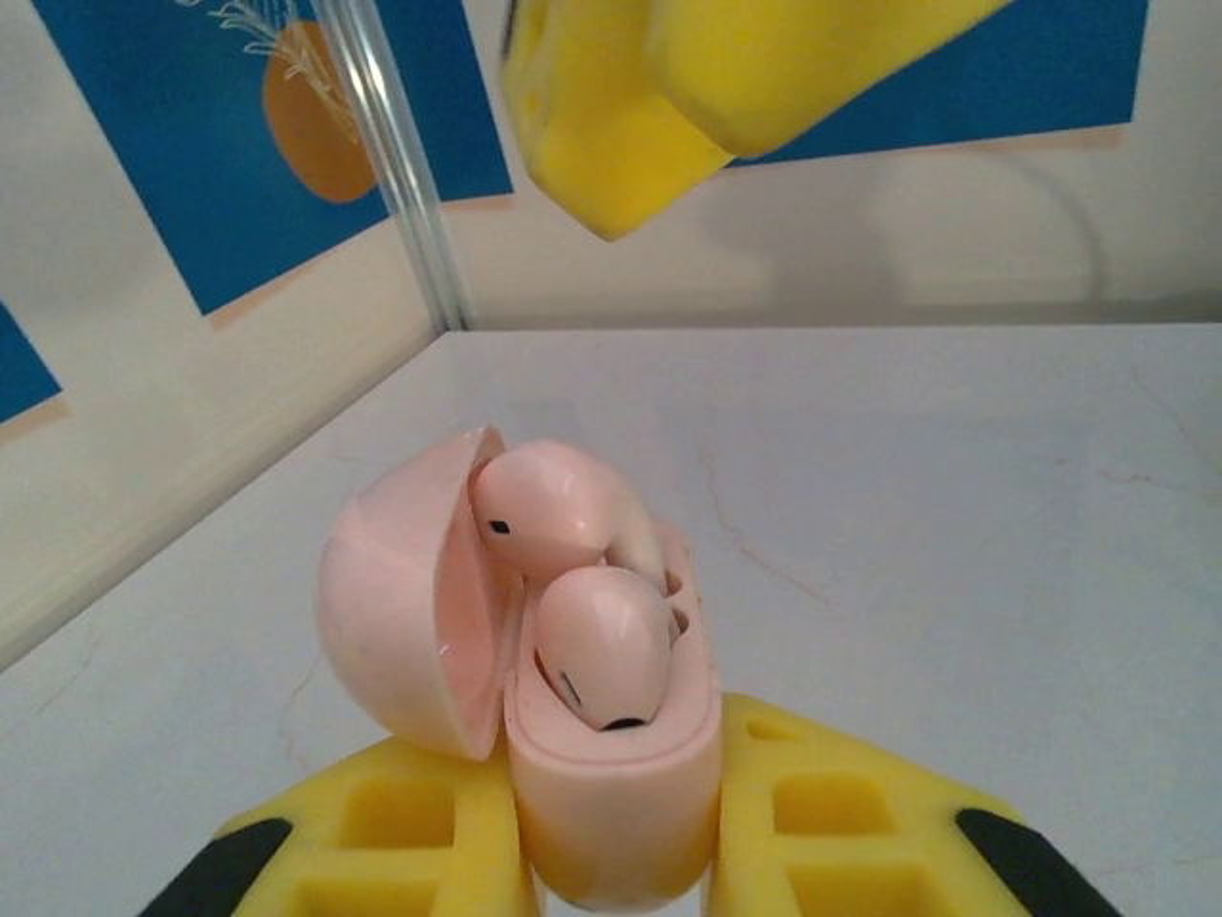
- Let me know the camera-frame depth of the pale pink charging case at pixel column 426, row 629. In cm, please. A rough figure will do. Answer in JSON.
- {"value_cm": 6}
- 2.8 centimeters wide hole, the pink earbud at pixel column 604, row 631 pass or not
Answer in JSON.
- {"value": true}
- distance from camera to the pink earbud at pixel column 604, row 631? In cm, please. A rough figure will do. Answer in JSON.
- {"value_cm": 6}
